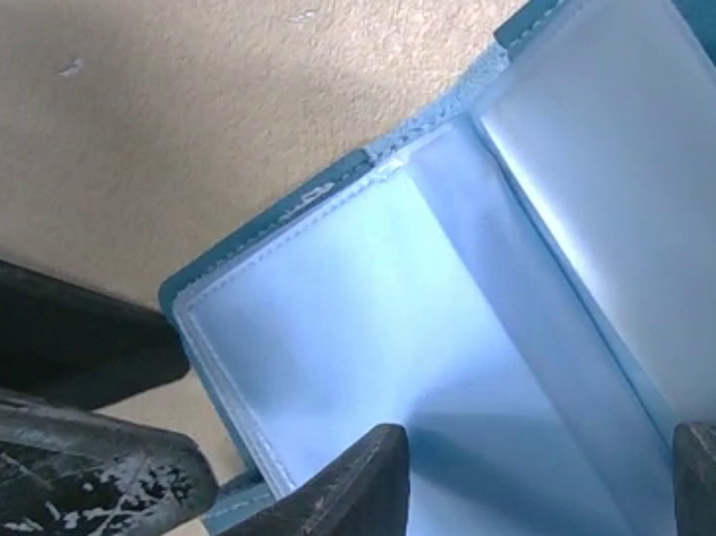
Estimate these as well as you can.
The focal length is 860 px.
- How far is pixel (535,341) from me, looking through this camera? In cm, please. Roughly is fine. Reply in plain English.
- Along the camera's viewing axis, pixel (535,341) is 15 cm out.
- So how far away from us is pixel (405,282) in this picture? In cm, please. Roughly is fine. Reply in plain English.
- Seen from the camera, pixel (405,282) lies at a depth of 15 cm.
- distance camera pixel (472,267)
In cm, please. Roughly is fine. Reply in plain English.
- In this image, the depth of pixel (472,267) is roughly 15 cm.
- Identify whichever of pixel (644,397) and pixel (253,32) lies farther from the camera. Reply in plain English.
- Between pixel (253,32) and pixel (644,397), the one that lies farther from the camera is pixel (253,32).
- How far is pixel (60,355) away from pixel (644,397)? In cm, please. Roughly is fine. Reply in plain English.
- The 3D distance between pixel (60,355) and pixel (644,397) comes to 11 cm.
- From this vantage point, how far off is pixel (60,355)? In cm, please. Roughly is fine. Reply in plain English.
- Looking through the camera, pixel (60,355) is about 18 cm away.
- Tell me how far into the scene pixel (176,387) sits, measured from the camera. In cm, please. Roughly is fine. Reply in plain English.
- Pixel (176,387) is at a depth of 20 cm.
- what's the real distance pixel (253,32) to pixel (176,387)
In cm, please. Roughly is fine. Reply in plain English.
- From pixel (253,32) to pixel (176,387) it is 8 cm.
